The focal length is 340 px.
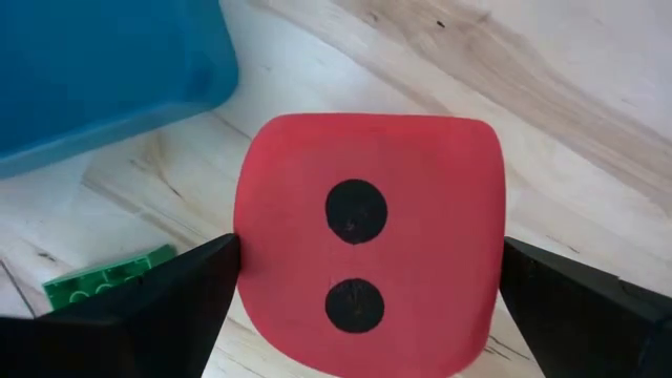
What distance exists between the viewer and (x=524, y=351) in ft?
0.607

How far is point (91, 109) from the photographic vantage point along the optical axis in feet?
0.614

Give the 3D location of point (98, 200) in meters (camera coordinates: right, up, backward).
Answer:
(-0.138, -0.005, -0.195)

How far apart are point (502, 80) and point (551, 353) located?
0.421ft

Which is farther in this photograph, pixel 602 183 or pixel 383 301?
pixel 602 183

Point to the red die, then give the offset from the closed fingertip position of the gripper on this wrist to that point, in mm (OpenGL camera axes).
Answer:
[366,242], offset (-2, 4, 11)

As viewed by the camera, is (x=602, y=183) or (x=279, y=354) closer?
(x=602, y=183)

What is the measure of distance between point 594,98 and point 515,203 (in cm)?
6.2

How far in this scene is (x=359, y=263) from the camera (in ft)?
0.325

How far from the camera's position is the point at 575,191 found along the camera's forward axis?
0.170 meters

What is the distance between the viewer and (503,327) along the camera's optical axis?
0.184m

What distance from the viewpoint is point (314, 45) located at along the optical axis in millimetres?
170

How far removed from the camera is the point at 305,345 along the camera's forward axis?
0.348 feet

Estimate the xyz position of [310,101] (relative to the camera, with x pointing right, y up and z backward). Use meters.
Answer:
(-0.014, 0.047, -0.175)

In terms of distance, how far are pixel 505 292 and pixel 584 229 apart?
0.106 metres

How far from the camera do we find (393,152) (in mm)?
95

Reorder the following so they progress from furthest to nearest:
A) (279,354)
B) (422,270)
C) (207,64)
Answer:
1. (279,354)
2. (207,64)
3. (422,270)

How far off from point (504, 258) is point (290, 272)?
64mm
